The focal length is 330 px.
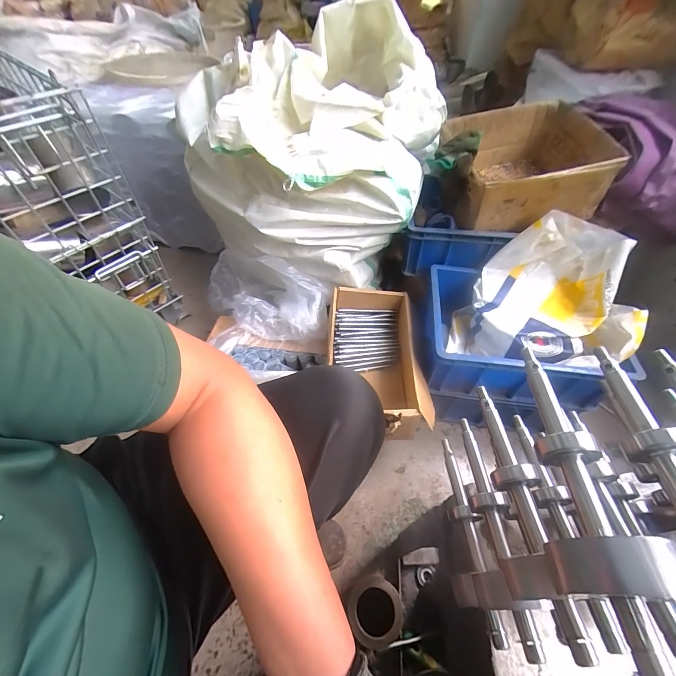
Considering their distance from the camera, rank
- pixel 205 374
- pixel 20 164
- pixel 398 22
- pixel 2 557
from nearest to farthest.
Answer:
1. pixel 2 557
2. pixel 205 374
3. pixel 20 164
4. pixel 398 22

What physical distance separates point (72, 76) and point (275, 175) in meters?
1.171

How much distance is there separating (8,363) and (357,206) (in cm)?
68.3

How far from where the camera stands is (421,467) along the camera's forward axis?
79.1 cm

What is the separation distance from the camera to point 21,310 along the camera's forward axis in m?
0.176

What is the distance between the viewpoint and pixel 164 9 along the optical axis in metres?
1.538

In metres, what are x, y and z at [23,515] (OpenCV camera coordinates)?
(-0.171, 0.097, 0.177)

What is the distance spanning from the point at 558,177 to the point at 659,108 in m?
0.575

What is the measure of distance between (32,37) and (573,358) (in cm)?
184.0

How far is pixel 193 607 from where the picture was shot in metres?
0.353

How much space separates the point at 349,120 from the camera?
0.647m

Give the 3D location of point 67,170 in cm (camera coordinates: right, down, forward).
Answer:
(-49.9, -30.8, 59.9)

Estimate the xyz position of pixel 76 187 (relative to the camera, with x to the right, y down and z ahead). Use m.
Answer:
(-0.499, -0.286, 0.620)

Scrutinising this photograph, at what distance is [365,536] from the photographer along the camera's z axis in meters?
0.693

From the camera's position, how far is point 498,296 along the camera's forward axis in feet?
2.474

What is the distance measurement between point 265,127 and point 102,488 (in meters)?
0.650

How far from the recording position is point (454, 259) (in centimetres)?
81.2

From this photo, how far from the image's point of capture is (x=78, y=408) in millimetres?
207

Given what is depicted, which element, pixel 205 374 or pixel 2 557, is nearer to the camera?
pixel 2 557

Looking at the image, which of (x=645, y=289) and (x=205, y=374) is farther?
(x=645, y=289)

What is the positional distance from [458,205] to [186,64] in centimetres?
115.3

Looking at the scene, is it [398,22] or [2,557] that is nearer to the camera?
[2,557]

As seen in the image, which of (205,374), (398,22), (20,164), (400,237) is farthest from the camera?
(400,237)
